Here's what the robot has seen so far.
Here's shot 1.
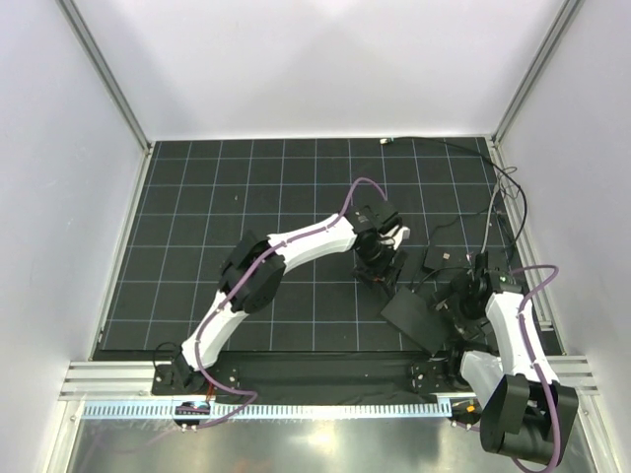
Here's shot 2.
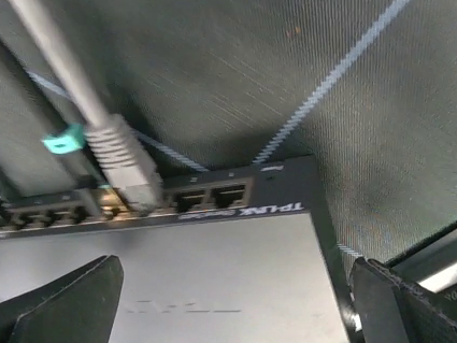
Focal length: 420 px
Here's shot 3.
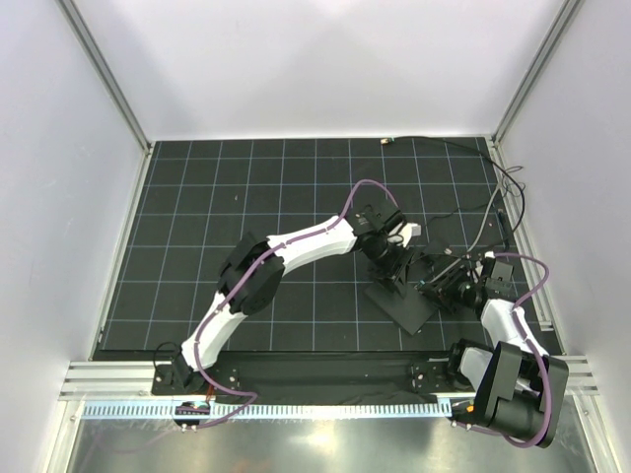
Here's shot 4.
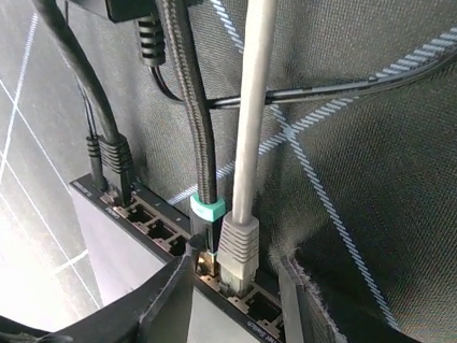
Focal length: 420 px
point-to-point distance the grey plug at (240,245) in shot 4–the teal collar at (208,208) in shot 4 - 17 mm
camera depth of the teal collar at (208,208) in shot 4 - 141 mm
